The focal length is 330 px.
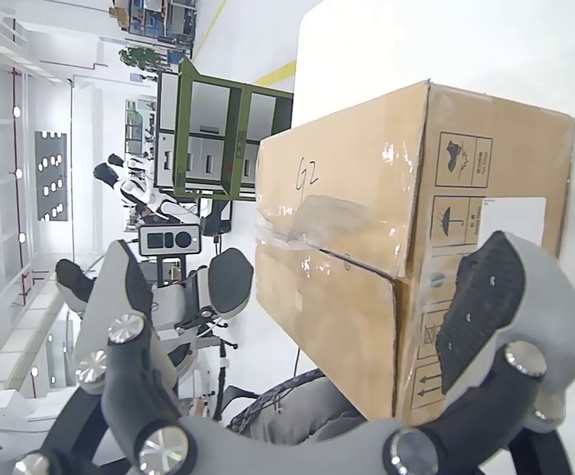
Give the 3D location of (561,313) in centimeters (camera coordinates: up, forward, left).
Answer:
(-1.7, 6.7, -5.9)

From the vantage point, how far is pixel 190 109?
74.82 inches

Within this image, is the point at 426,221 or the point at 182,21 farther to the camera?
the point at 182,21

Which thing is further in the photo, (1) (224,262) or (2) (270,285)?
(2) (270,285)

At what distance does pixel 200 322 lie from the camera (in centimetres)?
30.1

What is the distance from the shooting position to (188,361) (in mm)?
361

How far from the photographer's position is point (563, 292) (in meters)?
0.068

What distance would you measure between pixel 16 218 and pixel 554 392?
298.48 inches

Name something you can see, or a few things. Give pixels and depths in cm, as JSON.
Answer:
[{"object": "tape", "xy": [301, 218], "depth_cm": 33.9}, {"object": "box", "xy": [357, 204], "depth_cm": 24.5}]

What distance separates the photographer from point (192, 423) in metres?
0.068

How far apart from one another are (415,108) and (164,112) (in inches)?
80.79

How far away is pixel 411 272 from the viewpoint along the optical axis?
0.201m

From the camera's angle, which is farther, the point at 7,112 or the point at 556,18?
the point at 7,112

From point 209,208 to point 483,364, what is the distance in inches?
130.80

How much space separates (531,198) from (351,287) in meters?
0.150

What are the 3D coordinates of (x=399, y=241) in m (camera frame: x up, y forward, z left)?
(-0.003, 0.206, -0.069)

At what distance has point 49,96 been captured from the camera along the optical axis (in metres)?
5.859

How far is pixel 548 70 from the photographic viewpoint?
25.1 cm
